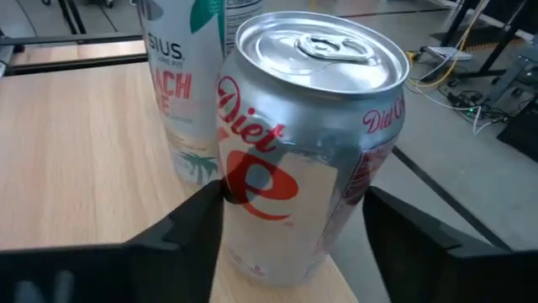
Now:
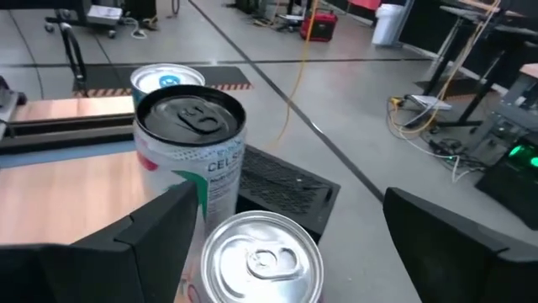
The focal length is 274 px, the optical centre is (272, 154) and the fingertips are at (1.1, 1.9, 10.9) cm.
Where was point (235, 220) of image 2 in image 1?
[275, 24]
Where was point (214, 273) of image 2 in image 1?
[256, 53]
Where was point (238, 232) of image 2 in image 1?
[281, 31]
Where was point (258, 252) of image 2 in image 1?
[312, 41]
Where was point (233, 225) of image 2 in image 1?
[273, 28]
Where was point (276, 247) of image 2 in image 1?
[337, 39]
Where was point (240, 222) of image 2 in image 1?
[283, 26]
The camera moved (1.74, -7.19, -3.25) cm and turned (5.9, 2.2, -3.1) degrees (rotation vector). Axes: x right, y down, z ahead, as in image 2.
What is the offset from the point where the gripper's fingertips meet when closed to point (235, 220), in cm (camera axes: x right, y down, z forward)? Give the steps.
Match in image 1: (275, 24)
Lens distortion: small
With the camera's turn undone = (275, 24) rotated by (-5.9, -2.2, 3.1) degrees = (271, 57)
Parallax in y = 57 - 220 = -163 px
Pixels from centre = 57 - 154 = -97 px
Depth = (focal length * move down - pixels from centre * move ahead) / parallax = (274 * (-7.19) - (-97) * (-3.25)) / (-163) = (-1970.06 - 315.25) / (-163) = -2285.31 / (-163) = 14.0 cm
Right of the camera = (x - centre x) * depth / focal length = (235 - 272) * 14.0 / 274 = -1.9 cm
Down from the camera = (y - centre y) * depth / focal length = (220 - 154) * 14.0 / 274 = 3.4 cm
From the fingertips = (right, down, depth) - fingertips = (-1.9, 3.4, 14.0) - (1.1, 1.9, 10.9) = (-3.0, 1.5, 3.1) cm
Between the fingers? no
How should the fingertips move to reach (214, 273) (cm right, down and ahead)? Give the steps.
Match in image 1: (256, 53)
Lens distortion: small
With the camera's turn undone = (256, 53) rotated by (-5.9, -2.2, 3.1) degrees = (251, 83)
Parallax in y = 83 - 273 = -190 px
Pixels from centre = 83 - 154 = -71 px
Depth = (focal length * move down - pixels from centre * move ahead) / parallax = (274 * (-7.19) - (-71) * (-3.25)) / (-190) = (-1970.06 - 230.75) / (-190) = -2200.81 / (-190) = 11.6 cm
Right of the camera = (x - centre x) * depth / focal length = (214 - 272) * 11.6 / 274 = -2.5 cm
Down from the camera = (y - centre y) * depth / focal length = (273 - 154) * 11.6 / 274 = 5.0 cm
From the fingertips = (right, down, depth) - fingertips = (-2.5, 5.0, 11.6) - (1.1, 1.9, 10.9) = (-3.6, 3.1, 0.7) cm
Between the fingers? no
